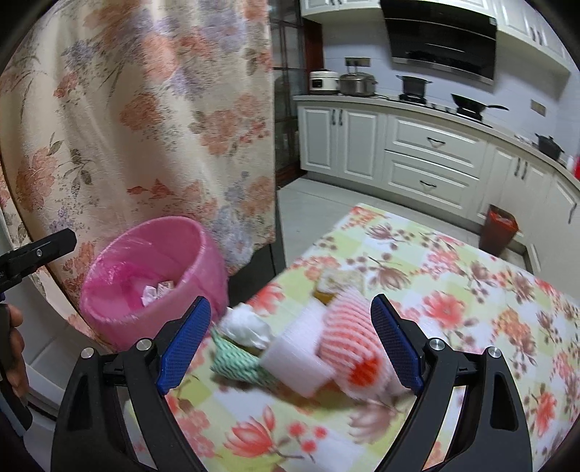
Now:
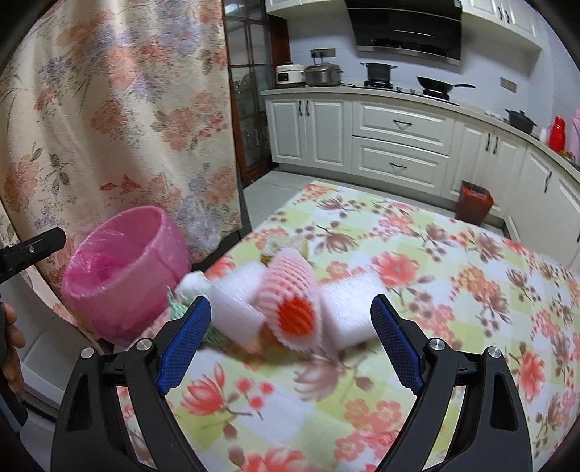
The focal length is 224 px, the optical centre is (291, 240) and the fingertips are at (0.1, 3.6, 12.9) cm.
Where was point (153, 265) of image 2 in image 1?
[193, 292]
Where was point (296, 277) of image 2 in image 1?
[364, 326]
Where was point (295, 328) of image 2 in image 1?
[362, 379]
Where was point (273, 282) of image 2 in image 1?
[342, 333]
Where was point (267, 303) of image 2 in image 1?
[337, 356]
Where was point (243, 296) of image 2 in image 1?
[309, 346]
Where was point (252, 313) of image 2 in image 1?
[318, 365]
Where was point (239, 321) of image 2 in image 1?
[304, 373]
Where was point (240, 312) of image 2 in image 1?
[305, 364]
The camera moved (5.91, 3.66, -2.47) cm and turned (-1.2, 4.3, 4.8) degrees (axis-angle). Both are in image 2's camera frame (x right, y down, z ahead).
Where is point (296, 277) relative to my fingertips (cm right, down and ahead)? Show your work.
In image 1: (364, 326)
Lens distortion: too large to triangulate
Depth by eye: about 21.0 cm
Right of the camera = (x - centre x) * depth / focal length = (296 - 291) * 21.0 / 224 = 0.5 cm
Down from the camera = (y - centre y) * depth / focal length = (277 - 240) * 21.0 / 224 = 3.5 cm
From the fingertips = (right, down, depth) - fingertips = (0.5, 3.5, 21.0) - (0.1, 3.6, 12.9) = (0.4, -0.1, 8.1) cm
Between the fingers? no
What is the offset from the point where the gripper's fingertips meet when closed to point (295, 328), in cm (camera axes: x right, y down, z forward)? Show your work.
In image 1: (362, 379)
Lens distortion: too large to triangulate
Depth by eye: about 20.1 cm
Right of the camera: about 0.4 cm
Down from the camera: about 8.3 cm
From the fingertips = (right, down, depth) - fingertips = (0.4, 8.3, 20.1) - (0.1, 3.6, 12.9) = (0.3, 4.7, 7.2) cm
Between the fingers? no
